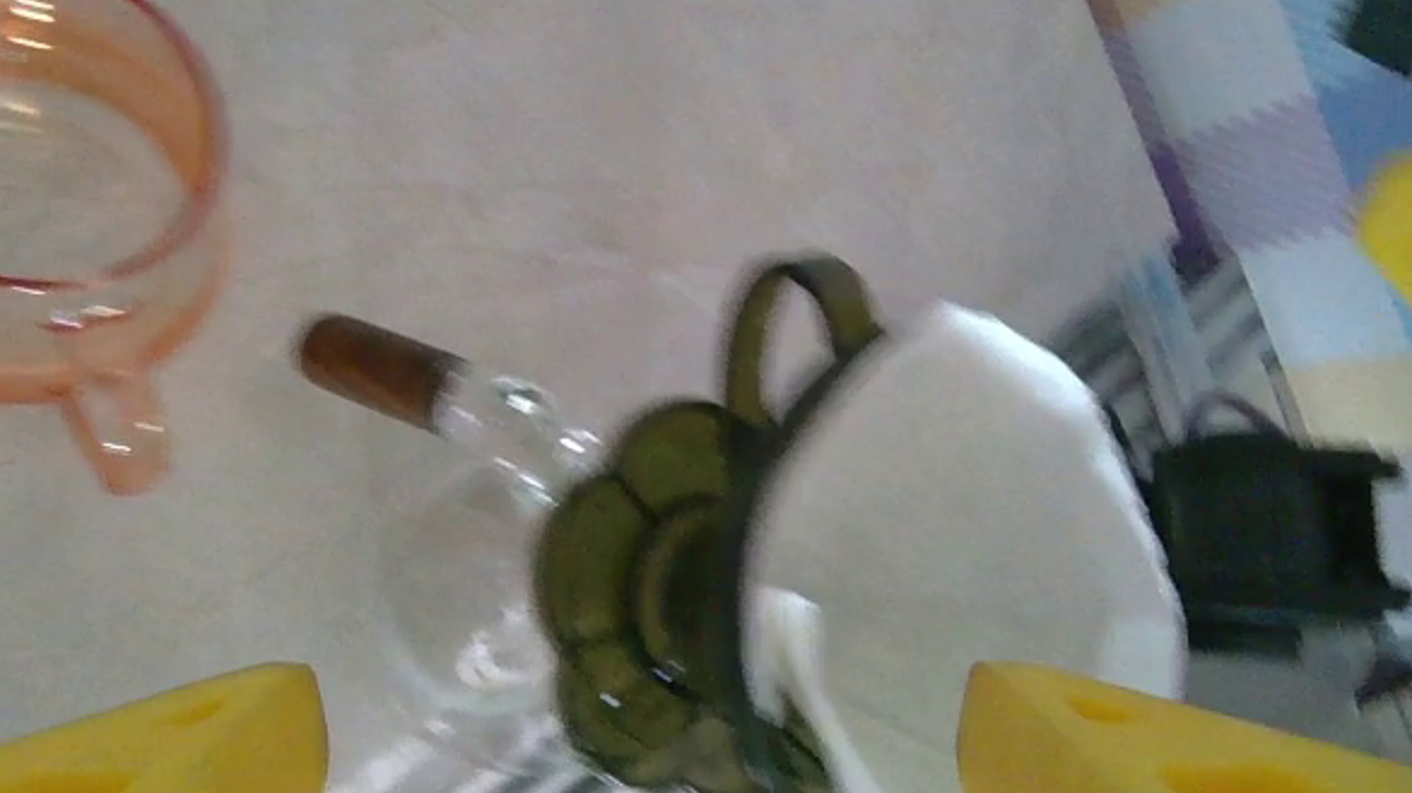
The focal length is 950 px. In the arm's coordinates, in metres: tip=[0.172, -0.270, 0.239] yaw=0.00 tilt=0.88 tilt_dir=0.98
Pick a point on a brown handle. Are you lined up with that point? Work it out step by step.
Brown handle: at (362, 362)
Spot straight below the gripper: (214, 633)
Gap right in the image ≈ 0.018 m
Gap up in the image ≈ 0.070 m
Image right, in the arm's axes = (cos(yaw), sin(yaw)) = (cos(0.00), sin(0.00)) = (1.000, 0.000)
Image up, in the arm's axes = (-sin(yaw), cos(yaw)) = (0.000, 1.000)
Move = gap right × image right + gap up × image up = 0.018 × (1.000, 0.000) + 0.070 × (0.000, 1.000) = (0.018, 0.070) m
New position = tip + move = (0.172, -0.270) + (0.018, 0.070) = (0.190, -0.200) m
Distance to move = √(0.018² + 0.070²) = 0.072 m
Lined up (within 0.02 m)? 0.072 ≥ 0.02, so no
